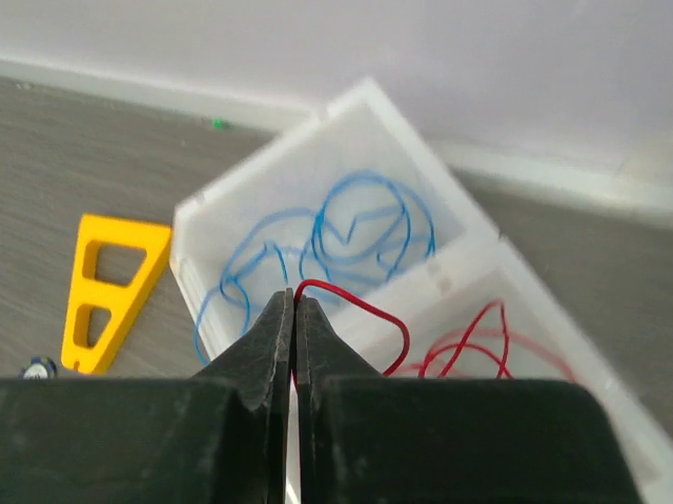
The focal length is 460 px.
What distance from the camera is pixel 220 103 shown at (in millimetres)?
400

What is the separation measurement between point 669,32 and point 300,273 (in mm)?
227

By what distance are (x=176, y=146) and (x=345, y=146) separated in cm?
18.4

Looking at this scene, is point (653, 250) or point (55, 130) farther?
point (55, 130)

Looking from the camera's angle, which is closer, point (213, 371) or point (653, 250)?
point (213, 371)

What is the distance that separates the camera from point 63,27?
0.39 meters

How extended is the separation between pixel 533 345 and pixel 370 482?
0.21 metres

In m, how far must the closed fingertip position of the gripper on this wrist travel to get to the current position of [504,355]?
0.16

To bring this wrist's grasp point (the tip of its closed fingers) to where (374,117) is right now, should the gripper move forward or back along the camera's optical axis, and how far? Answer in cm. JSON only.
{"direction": "forward", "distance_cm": 11.3}

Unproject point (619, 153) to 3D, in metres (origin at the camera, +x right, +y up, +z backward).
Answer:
(0.173, 0.060, -0.289)

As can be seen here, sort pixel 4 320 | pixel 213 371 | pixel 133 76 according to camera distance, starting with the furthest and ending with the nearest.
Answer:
pixel 133 76, pixel 4 320, pixel 213 371

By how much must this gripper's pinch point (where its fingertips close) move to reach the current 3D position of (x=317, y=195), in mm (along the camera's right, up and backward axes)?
(0, 56, -168)

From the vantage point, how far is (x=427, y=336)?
10.96 inches

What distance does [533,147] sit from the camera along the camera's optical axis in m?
0.32

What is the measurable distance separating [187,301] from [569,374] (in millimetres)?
224

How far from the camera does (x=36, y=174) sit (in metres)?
0.43

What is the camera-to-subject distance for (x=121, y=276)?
36.3cm

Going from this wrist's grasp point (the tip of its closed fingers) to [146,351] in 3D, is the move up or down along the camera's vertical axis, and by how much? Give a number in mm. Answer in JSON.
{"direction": "down", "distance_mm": 59}

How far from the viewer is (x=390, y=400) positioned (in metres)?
0.03

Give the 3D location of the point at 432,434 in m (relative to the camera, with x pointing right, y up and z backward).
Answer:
(0.007, -0.013, -0.033)

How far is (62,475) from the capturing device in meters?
0.03

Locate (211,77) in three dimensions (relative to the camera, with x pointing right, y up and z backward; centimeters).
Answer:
(-10.7, 14.9, -38.0)

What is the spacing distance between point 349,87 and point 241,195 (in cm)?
11.5

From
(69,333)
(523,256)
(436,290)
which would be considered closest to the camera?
(436,290)

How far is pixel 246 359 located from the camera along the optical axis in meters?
0.09

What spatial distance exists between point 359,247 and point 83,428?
284 millimetres

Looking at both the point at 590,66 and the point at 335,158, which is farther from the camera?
the point at 335,158
